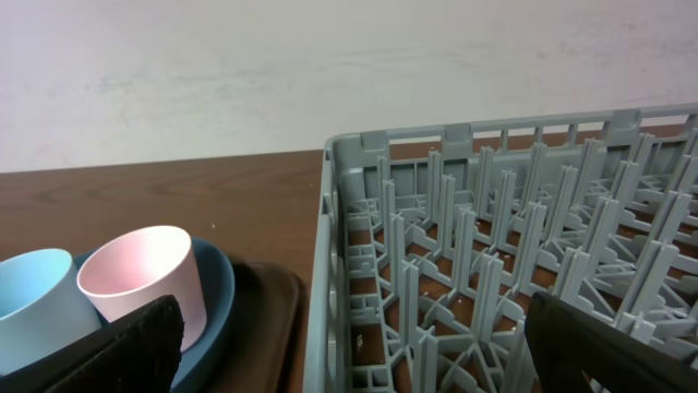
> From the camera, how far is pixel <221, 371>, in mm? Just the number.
265
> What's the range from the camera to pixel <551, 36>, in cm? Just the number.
52.1
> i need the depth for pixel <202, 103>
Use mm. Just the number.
580
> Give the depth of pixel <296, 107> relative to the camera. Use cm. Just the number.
58.0
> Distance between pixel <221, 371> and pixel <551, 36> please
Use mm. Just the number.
600
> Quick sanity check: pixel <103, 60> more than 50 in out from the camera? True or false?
False
